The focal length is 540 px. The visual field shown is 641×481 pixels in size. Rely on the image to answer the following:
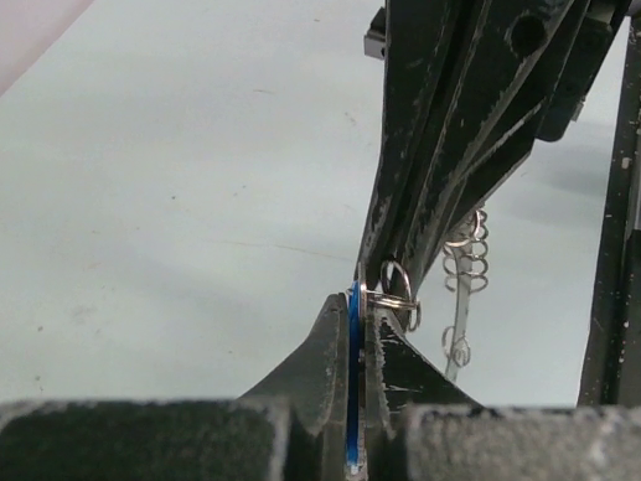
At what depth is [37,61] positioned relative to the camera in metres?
0.709

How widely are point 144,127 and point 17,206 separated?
0.154 meters

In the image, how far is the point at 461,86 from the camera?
0.420ft

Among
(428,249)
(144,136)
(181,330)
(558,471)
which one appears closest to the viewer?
(558,471)

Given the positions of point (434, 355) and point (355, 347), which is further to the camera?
point (434, 355)

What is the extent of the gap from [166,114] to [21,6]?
0.243m

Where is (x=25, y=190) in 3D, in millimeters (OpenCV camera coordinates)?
(-311, -53, 590)

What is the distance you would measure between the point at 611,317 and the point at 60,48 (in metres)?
0.720

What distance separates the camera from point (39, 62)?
706mm

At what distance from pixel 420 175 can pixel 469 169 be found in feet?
0.051

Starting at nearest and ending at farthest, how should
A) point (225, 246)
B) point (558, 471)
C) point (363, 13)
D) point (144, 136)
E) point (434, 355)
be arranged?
point (558, 471), point (434, 355), point (225, 246), point (144, 136), point (363, 13)

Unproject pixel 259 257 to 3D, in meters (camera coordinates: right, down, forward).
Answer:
(-0.056, 0.016, 0.508)

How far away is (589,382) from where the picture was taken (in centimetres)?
40.6

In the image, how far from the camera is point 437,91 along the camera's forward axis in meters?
0.132

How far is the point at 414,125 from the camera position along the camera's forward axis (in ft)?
0.445

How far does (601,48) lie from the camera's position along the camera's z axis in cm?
14.2

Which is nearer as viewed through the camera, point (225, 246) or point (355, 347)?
point (355, 347)

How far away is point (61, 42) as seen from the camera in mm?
725

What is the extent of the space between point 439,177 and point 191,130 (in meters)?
0.517

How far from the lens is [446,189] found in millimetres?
136

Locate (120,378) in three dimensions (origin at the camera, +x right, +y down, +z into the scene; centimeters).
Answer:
(-16.6, 11.6, 46.0)

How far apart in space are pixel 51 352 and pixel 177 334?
11.1cm
